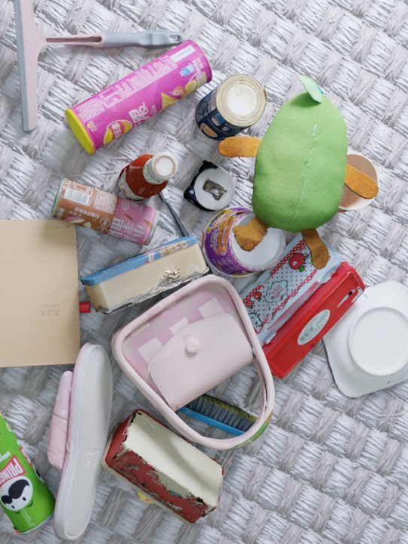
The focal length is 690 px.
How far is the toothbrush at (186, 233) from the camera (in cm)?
104.0
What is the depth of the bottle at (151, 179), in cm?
93.0
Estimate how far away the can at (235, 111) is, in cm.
99.6
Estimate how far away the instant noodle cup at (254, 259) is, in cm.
101.2
